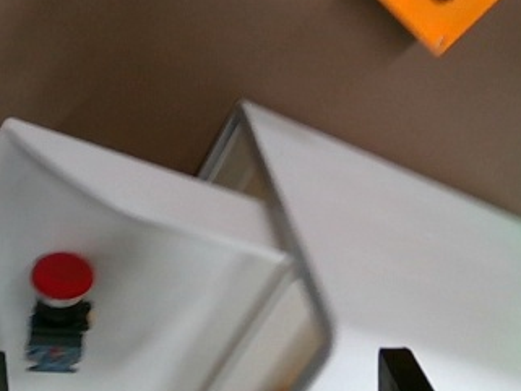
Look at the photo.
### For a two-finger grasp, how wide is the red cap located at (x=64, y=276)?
Just about 38 millimetres.

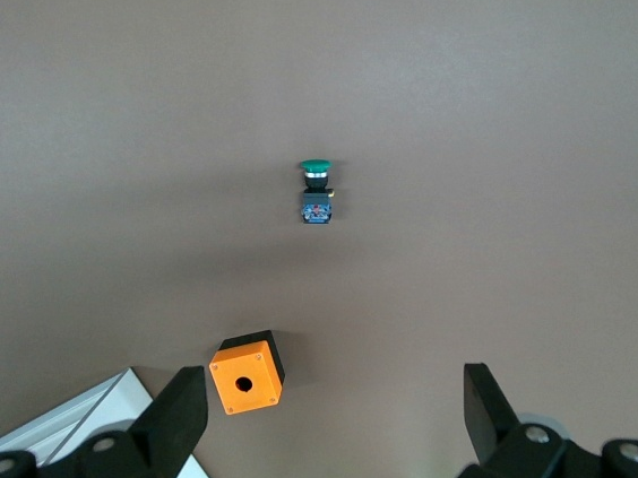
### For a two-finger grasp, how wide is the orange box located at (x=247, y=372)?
Just about 87 millimetres.

